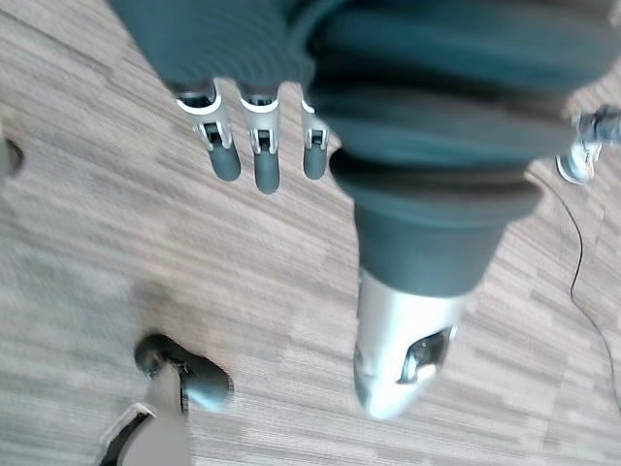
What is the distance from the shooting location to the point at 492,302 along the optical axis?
0.863 metres

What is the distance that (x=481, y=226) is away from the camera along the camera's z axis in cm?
7.1

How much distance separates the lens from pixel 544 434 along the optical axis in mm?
960

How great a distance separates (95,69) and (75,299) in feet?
1.254

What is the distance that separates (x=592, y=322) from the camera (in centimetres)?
106.0

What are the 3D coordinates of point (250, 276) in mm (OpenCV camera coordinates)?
(-137, 73, 595)

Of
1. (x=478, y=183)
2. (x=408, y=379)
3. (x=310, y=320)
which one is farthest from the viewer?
(x=310, y=320)

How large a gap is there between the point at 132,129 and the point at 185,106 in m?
0.489

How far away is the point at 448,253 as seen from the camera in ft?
0.246

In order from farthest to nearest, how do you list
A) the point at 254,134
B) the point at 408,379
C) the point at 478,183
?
1. the point at 254,134
2. the point at 408,379
3. the point at 478,183

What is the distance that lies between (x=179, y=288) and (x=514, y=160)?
1.895ft

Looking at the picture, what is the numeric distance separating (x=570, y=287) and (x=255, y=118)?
49.76 inches

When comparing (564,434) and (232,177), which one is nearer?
(232,177)

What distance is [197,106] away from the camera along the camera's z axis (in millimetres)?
118

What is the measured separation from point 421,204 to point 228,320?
1.904 feet

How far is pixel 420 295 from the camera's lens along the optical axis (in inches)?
3.33

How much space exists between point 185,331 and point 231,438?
9.54 inches

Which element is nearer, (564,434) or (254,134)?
(254,134)

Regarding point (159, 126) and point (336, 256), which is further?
point (336, 256)

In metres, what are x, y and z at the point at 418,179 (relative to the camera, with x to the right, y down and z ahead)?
(0.021, -0.013, 0.061)

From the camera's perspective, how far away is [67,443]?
48.1 cm

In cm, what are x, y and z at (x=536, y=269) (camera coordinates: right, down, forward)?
(69.2, 9.5, 93.9)

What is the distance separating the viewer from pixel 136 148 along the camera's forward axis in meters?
0.514
